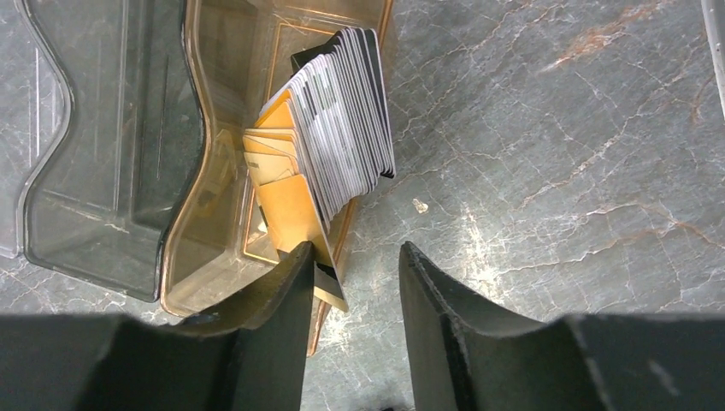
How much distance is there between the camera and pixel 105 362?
0.104ft

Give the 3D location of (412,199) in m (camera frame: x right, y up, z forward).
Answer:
(0.030, 0.004, 0.210)

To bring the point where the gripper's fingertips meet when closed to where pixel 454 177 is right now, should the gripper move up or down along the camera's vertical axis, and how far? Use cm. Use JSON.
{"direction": "up", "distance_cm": 3.3}

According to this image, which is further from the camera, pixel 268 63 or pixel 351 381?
pixel 351 381

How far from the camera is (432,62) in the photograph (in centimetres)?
19.3

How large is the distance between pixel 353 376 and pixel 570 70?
0.219m

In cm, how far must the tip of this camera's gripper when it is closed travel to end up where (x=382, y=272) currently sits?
7.9

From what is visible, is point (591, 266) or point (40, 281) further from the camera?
point (40, 281)

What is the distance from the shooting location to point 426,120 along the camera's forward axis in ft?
0.655

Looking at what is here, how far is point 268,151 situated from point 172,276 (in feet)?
0.283

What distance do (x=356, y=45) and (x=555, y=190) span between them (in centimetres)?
13.3

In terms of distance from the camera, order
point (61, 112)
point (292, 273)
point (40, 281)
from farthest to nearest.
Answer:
point (40, 281) → point (61, 112) → point (292, 273)

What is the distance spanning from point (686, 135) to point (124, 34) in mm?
312

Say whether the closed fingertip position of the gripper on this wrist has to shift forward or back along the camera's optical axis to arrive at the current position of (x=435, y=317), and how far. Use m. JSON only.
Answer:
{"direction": "back", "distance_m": 0.074}

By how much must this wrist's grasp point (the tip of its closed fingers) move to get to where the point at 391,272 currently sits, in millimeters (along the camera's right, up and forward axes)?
(20, -23, 73)

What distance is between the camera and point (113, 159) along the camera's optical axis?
24.1cm

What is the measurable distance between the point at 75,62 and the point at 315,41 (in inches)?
6.24

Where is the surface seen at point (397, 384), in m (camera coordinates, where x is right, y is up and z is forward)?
(0.024, -0.115, 0.238)

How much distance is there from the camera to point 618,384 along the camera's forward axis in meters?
0.031

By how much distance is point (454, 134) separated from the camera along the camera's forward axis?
19.8 cm

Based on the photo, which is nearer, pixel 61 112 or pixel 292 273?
pixel 292 273

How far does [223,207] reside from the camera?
0.213 m

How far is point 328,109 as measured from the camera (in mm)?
130

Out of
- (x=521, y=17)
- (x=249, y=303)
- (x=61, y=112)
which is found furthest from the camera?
(x=61, y=112)

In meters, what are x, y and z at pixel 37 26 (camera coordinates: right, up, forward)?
(-0.204, 0.114, 0.232)

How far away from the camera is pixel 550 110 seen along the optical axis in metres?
0.187

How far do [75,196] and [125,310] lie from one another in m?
0.089
